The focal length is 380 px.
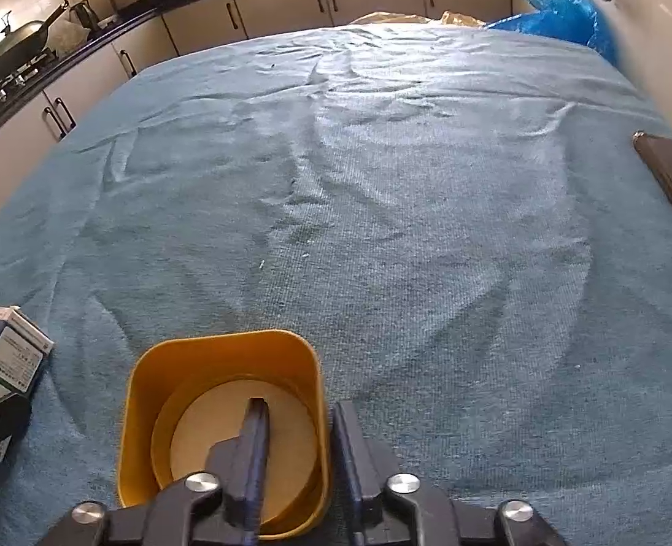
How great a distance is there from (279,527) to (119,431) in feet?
0.273

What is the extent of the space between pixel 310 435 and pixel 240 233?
0.392ft

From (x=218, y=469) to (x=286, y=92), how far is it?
31.3 cm

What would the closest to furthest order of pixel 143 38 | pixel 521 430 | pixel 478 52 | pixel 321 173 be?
pixel 521 430 < pixel 321 173 < pixel 478 52 < pixel 143 38

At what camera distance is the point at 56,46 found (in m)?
1.078

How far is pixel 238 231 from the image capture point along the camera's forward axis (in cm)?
19.6

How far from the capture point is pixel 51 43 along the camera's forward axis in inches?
41.24

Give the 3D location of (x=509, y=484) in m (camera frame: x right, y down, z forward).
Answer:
(0.059, 0.067, 0.100)

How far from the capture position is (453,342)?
0.138 meters

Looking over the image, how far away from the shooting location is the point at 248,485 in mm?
72

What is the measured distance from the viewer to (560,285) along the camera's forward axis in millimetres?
147

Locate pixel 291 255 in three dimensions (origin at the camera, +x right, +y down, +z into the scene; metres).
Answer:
(-0.021, -0.008, 0.179)

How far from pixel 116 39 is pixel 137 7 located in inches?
13.85

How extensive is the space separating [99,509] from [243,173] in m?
0.210

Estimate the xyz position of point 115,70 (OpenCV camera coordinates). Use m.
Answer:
(-0.791, -0.795, 1.089)

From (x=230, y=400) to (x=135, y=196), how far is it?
191mm

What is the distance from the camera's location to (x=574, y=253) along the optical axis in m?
0.158

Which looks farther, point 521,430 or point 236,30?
point 236,30

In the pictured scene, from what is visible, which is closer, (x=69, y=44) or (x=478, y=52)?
(x=478, y=52)

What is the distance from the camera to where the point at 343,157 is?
226 mm

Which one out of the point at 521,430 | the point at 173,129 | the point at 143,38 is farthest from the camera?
the point at 143,38

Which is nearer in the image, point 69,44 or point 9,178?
point 9,178

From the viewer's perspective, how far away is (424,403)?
124 mm
